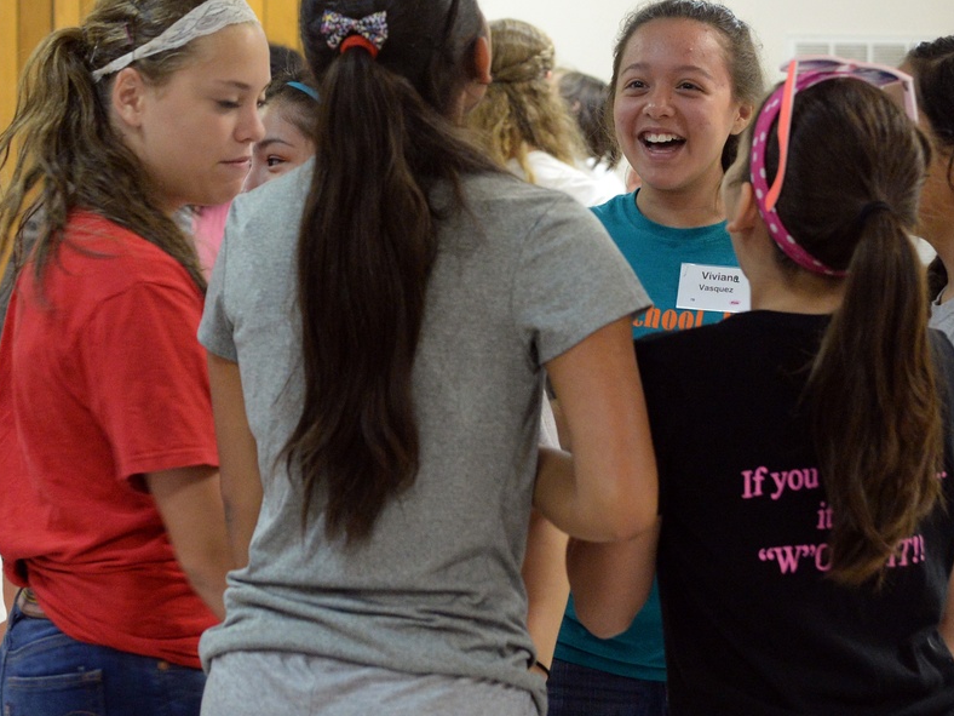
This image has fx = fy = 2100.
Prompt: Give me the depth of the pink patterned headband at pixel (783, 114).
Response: That's 194 cm.

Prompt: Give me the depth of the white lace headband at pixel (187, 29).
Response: That's 232 cm.

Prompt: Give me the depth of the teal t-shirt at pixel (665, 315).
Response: That's 259 cm.

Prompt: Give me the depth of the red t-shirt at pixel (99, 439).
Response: That's 220 cm.

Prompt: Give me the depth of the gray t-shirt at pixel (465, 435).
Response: That's 187 cm.

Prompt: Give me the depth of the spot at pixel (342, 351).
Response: That's 186 cm.

